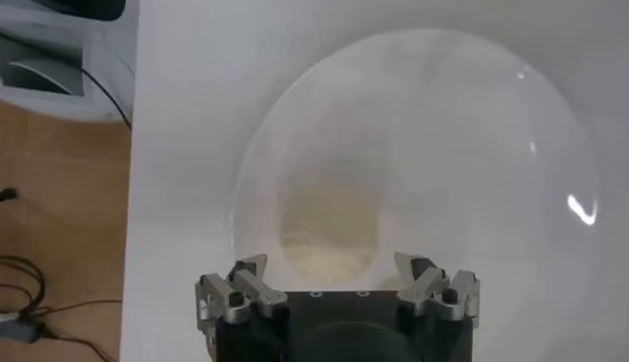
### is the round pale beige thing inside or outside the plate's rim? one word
Inside

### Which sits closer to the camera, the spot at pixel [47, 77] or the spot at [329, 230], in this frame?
The spot at [329, 230]

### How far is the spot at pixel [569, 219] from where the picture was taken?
~287mm

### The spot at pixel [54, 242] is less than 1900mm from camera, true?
Yes

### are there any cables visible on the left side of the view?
Yes, there are dark cables on the left.

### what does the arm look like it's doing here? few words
Reaching toward a plate

